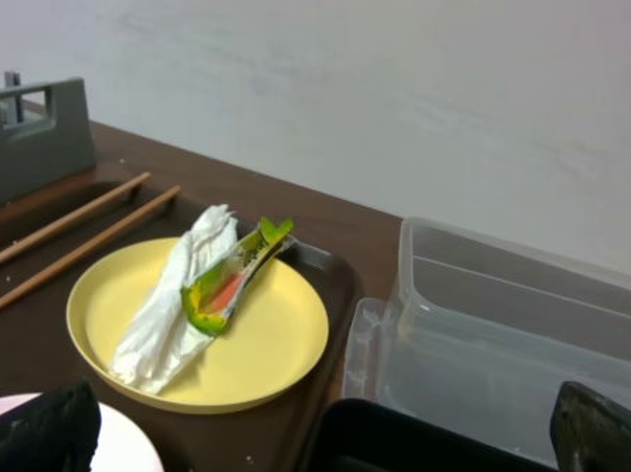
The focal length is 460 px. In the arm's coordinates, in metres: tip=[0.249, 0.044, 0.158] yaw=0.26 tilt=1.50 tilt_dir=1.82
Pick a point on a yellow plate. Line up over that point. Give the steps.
Yellow plate: at (261, 356)
Spot straight below the gripper: below the image
Error right in the image ≈ -0.014 m
Error up in the image ≈ 0.189 m
Image right, in the arm's axes = (cos(yaw), sin(yaw)) = (cos(0.26), sin(0.26)) = (0.966, 0.257)
Image up, in the arm's axes = (-sin(yaw), cos(yaw)) = (-0.257, 0.966)
Move = error right * image right + error up * image up = -0.014 * (0.966, 0.257) + 0.189 * (-0.257, 0.966) = (-0.062, 0.179) m
New position = tip + move = (0.249, 0.044) + (-0.062, 0.179) = (0.187, 0.223) m
Length of the move = sqrt((-0.062)^2 + 0.179^2) = 0.189 m
Lined up to begin with (within 0.02 m)? 0.189 >= 0.02, so no
